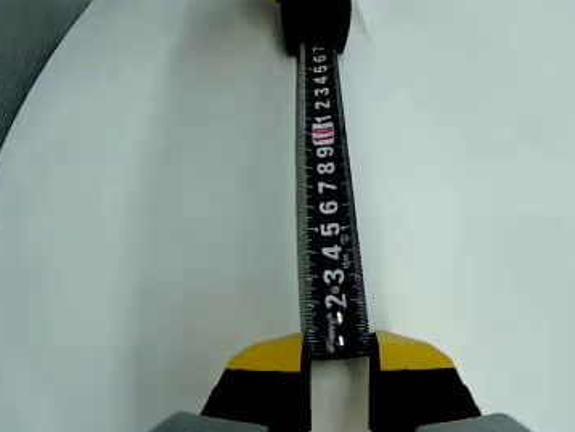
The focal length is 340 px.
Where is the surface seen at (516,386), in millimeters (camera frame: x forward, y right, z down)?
(106, 90, 76)

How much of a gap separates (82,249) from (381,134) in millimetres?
179

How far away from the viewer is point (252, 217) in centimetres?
16.0

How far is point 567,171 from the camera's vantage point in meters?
0.139

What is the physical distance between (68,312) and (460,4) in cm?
35.6

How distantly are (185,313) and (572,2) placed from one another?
1.440 feet

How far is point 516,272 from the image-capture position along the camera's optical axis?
4.96 inches

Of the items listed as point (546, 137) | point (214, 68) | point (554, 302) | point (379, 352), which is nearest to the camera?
point (379, 352)

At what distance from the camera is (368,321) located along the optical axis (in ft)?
0.431

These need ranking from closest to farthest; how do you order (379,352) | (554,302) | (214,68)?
(379,352)
(554,302)
(214,68)

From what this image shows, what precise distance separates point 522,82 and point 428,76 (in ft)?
0.223

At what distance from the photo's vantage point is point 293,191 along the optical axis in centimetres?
16.3

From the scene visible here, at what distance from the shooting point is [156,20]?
0.269 m

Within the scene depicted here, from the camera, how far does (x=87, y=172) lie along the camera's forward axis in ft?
0.637

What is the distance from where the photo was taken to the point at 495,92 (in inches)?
6.68

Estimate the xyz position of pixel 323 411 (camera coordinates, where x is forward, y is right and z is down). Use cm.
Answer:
(11.9, 1.1, 7.8)

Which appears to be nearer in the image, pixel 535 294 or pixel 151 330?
pixel 535 294

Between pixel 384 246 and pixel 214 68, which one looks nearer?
pixel 384 246

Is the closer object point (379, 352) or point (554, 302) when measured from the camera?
point (379, 352)

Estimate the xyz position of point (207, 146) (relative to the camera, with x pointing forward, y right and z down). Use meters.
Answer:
(0.184, -0.045, -0.037)

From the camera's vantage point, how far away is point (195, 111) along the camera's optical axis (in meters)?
0.199

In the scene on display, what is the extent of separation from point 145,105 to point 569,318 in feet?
0.904

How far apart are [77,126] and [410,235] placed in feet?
0.788
